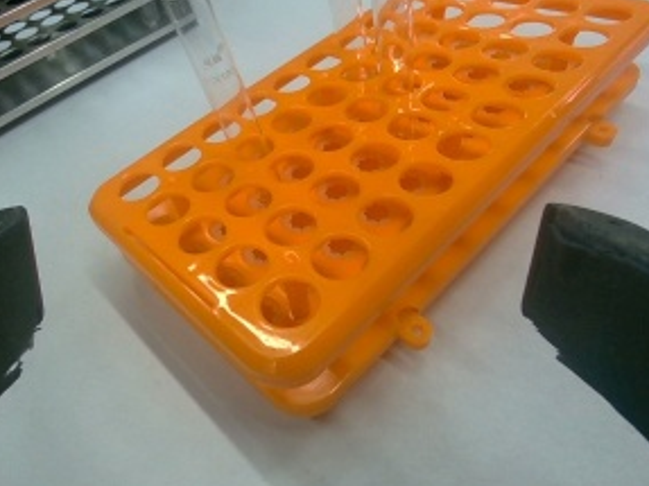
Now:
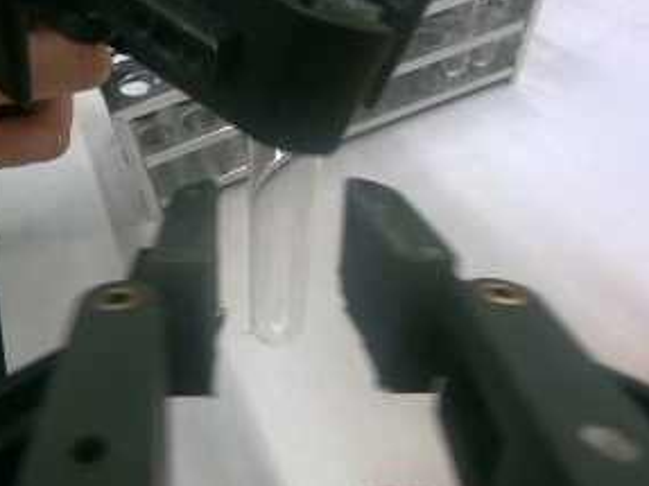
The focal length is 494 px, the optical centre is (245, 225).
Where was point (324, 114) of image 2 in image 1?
moved
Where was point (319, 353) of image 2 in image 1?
[57, 202]
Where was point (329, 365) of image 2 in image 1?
[63, 206]
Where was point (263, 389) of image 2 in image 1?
hidden
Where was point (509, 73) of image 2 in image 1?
[193, 16]
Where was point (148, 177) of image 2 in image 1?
out of view
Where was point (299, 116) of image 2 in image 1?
moved
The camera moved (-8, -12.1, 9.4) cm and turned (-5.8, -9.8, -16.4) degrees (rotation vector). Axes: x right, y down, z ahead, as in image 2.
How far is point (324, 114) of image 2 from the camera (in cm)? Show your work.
Match in image 1: it moved, so can't triangulate
Depth by eye ≈ 7.4 cm
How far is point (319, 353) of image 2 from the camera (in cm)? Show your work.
Match in image 1: (57, 202)
Lens distortion: small
Without the rotation = (57, 202) rotated by (5.8, 9.8, 16.4) degrees = (166, 115)
Parallax in y = 115 - 353 = -238 px
Pixels from centre = 115 - 225 = -110 px
Depth = (focal length · move down - pixels from centre · move ahead) / parallax = (494 · (-12.1) - (-110) · 9.4) / (-238) = (-5977.4 - (-1034)) / (-238) = -4943.4 / (-238) = 20.8 cm
